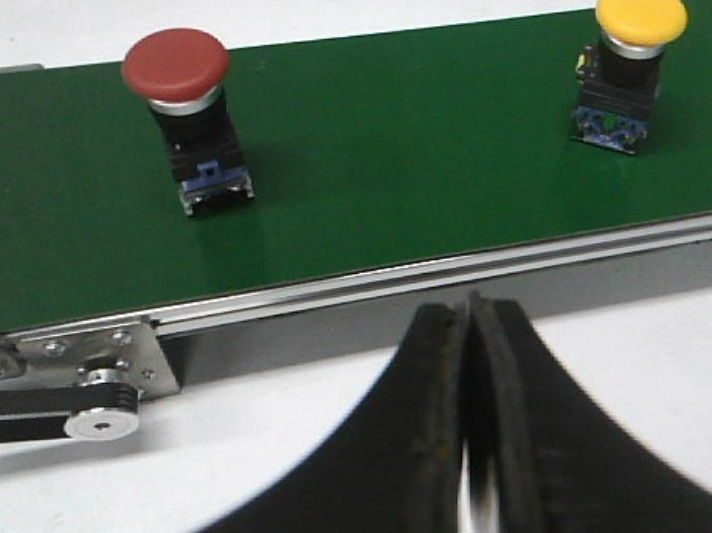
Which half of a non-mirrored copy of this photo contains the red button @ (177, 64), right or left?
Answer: left
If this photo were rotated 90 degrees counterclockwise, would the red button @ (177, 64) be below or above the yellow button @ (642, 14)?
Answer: below
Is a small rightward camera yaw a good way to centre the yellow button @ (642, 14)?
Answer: yes
